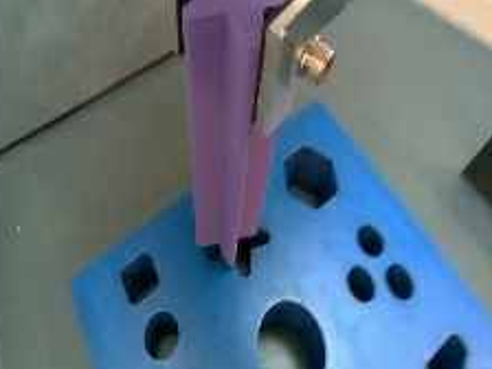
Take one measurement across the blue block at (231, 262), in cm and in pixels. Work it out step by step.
Physical span ≈ 24.0 cm
Opposite edges: (95, 262), (446, 262)
Span in pixels = 446 - 95 = 351 px
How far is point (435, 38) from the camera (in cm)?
39.9
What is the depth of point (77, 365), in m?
0.255
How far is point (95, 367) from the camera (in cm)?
20.9
